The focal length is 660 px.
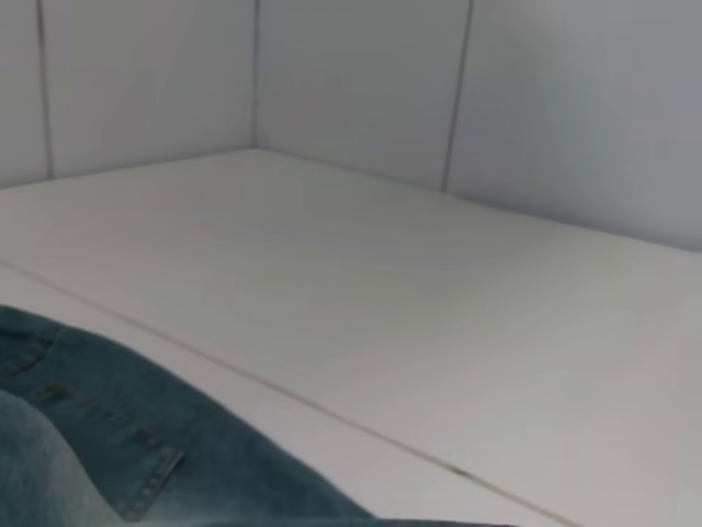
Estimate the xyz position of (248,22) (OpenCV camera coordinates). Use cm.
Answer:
(-16.5, -36.3, 100.2)

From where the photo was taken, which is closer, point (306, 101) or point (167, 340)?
point (167, 340)

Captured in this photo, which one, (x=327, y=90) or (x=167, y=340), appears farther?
(x=327, y=90)

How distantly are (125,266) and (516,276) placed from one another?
14.72 inches

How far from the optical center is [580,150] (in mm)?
824

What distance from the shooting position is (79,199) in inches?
30.78

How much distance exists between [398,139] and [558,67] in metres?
0.239

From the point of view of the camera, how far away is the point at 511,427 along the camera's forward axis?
0.413 metres

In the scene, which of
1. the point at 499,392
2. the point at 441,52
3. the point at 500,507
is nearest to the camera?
the point at 500,507

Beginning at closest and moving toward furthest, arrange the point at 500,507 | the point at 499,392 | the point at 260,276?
the point at 500,507 < the point at 499,392 < the point at 260,276

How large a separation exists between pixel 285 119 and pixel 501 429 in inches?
29.41

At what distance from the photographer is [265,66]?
103.0cm

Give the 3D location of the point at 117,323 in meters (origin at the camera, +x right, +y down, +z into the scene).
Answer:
(-0.184, 0.044, 0.511)

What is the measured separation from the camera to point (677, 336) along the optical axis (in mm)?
561

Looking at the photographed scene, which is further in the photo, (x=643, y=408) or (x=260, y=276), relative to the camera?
(x=260, y=276)

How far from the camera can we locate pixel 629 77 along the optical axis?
0.770 meters

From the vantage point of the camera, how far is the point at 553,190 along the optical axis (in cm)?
85.6

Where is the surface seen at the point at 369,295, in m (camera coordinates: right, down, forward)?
(0.009, 0.027, 0.588)

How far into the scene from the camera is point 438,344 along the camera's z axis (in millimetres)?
513

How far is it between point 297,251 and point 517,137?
0.356m

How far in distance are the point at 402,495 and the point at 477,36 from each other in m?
0.658

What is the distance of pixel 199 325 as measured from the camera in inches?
20.34

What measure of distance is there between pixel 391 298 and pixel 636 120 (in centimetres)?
40.4
